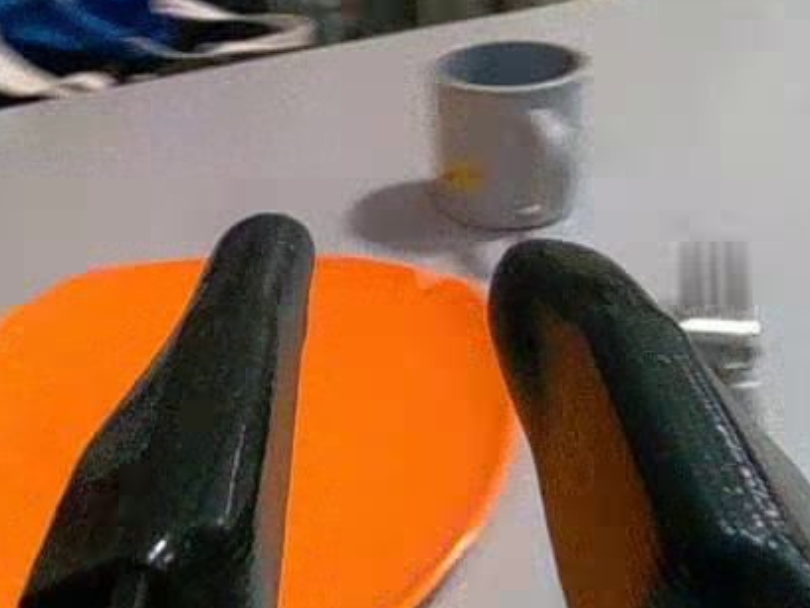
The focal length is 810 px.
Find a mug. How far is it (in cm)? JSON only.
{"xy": [509, 96], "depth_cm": 36.4}
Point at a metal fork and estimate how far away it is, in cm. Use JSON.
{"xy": [717, 313], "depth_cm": 32.6}
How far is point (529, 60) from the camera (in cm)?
42.6
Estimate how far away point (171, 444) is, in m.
0.062
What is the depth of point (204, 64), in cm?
80.7
